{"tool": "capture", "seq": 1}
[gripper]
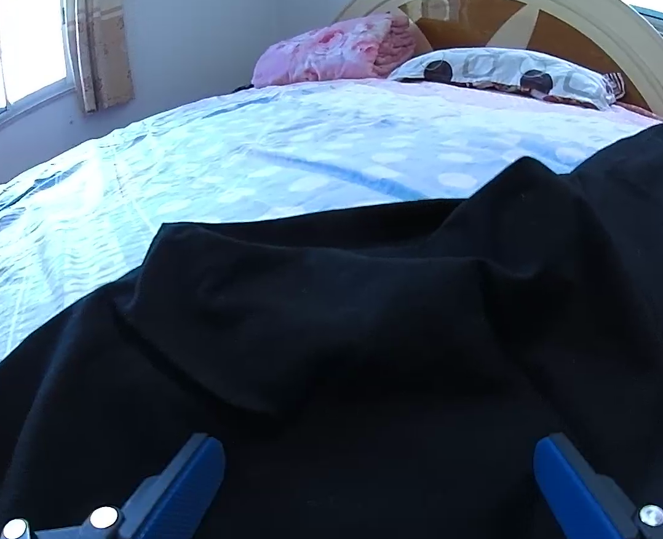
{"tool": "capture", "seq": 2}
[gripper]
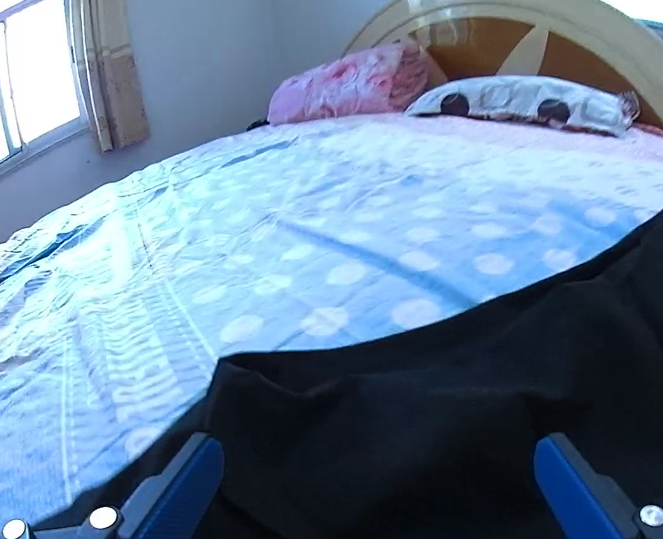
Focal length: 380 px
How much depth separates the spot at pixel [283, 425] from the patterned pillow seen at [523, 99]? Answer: 0.622 m
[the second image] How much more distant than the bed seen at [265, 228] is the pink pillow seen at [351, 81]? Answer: 0.777 m
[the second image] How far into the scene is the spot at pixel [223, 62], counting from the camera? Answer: 2.027 m
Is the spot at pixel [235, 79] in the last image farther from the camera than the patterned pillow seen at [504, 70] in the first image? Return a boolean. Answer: true
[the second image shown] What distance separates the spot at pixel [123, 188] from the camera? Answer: 0.923 m
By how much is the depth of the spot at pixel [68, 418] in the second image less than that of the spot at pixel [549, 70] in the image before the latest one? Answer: 0.504 m
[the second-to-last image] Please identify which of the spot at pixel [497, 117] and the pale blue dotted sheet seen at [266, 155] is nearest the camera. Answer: the pale blue dotted sheet seen at [266, 155]
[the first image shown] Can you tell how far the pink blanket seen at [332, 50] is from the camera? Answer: 1.144 m
